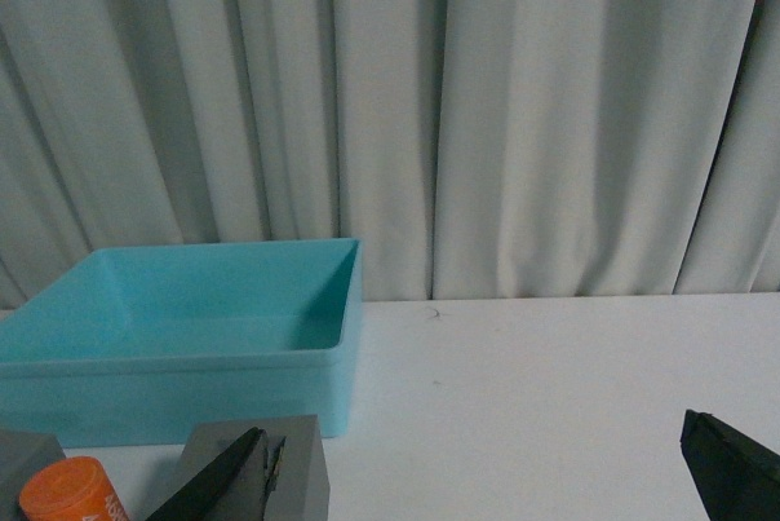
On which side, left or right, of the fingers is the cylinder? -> left
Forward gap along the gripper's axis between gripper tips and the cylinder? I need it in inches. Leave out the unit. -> 5
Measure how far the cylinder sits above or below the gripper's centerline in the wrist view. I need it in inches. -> down 7
